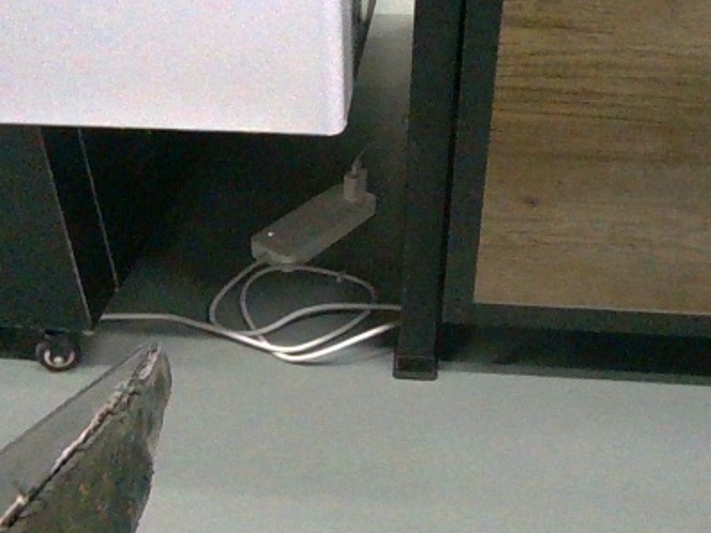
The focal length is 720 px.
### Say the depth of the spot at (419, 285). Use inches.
32 in

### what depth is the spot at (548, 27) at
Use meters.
0.61 m

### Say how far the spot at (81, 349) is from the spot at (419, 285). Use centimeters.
44 cm

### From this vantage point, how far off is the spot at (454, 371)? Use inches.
35 in

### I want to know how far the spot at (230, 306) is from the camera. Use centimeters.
97 cm

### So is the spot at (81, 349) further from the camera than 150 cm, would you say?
no

